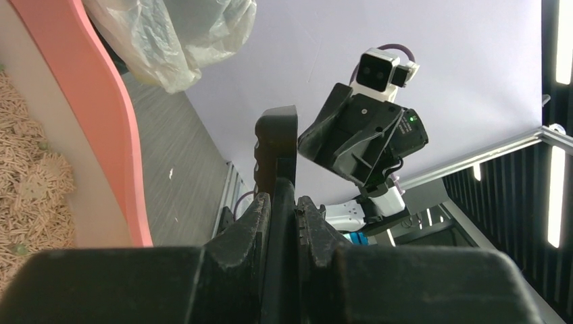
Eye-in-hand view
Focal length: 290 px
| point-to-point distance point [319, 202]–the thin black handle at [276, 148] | 83.3 centimeters |
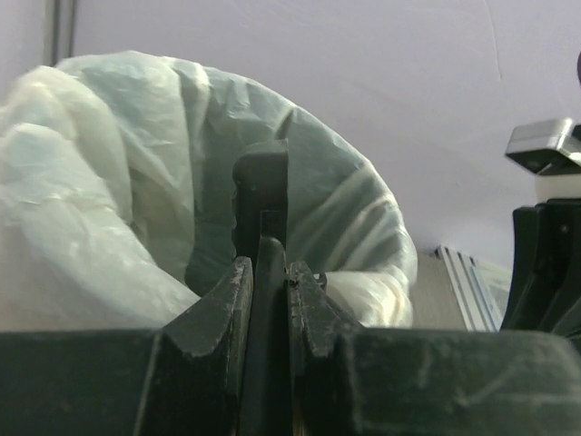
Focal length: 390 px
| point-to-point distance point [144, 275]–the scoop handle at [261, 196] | 6.3 centimeters |
